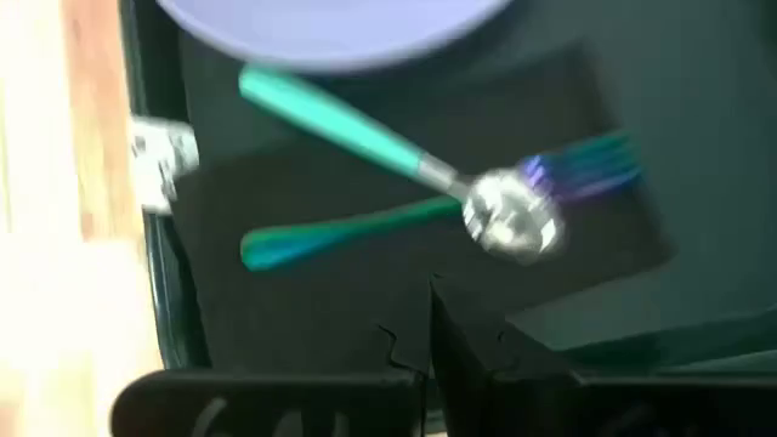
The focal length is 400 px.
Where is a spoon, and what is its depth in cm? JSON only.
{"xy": [514, 223], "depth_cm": 19.7}
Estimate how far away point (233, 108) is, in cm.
23.0
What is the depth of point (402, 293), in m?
0.20
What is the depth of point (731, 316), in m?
0.18
